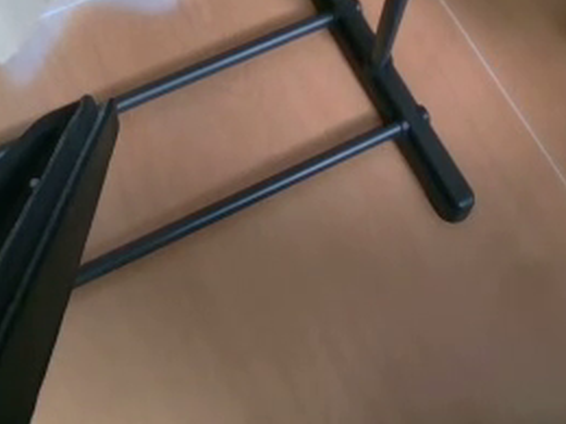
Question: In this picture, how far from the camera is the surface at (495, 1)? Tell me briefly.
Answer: Approximately 885 millimetres.

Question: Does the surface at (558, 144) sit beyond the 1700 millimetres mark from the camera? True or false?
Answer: false

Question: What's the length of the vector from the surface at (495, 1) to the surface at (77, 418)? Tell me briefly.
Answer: roughly 689 millimetres

